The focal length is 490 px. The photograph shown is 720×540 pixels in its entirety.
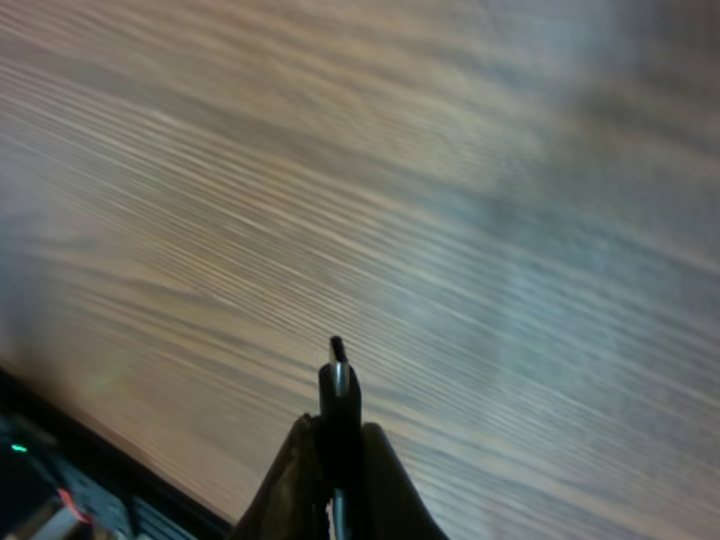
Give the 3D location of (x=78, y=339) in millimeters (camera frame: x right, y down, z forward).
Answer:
(-175, 44, 300)

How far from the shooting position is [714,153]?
0.350 feet

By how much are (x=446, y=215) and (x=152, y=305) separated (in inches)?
6.50

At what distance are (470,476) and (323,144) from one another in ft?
0.455

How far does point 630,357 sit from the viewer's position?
138 millimetres

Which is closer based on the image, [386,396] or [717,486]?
[717,486]

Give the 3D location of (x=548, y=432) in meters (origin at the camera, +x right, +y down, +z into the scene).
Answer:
(0.063, 0.055, 0.165)

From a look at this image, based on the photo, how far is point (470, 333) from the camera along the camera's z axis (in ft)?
0.524

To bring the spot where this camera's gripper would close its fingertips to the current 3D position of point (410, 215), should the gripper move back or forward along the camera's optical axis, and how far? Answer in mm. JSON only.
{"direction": "forward", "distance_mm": 54}

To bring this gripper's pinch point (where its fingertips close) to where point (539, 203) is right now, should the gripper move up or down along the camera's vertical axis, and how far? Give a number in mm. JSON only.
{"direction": "up", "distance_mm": 52}

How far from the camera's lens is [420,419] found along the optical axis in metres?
0.190

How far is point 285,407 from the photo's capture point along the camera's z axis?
229 mm

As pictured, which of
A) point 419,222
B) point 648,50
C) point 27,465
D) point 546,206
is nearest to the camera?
point 648,50

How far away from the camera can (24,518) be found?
0.359 metres

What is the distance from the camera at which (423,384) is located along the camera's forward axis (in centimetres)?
18.1

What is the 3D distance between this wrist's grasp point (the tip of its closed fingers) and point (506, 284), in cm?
7.4

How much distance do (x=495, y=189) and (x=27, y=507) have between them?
0.417m

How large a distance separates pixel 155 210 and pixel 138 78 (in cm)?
5.4

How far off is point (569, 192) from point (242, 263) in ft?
0.406

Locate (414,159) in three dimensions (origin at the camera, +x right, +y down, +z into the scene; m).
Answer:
(0.016, -0.032, 0.140)

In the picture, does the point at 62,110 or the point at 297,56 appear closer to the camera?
the point at 297,56

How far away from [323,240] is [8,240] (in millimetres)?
224

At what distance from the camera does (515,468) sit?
0.590 ft

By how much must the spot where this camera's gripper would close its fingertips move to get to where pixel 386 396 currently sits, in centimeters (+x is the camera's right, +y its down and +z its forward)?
(1.2, 1.6, 9.8)

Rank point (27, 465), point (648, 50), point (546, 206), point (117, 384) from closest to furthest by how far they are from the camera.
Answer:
point (648, 50) → point (546, 206) → point (117, 384) → point (27, 465)

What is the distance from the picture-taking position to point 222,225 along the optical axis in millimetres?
190

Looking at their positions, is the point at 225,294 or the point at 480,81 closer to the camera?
the point at 480,81
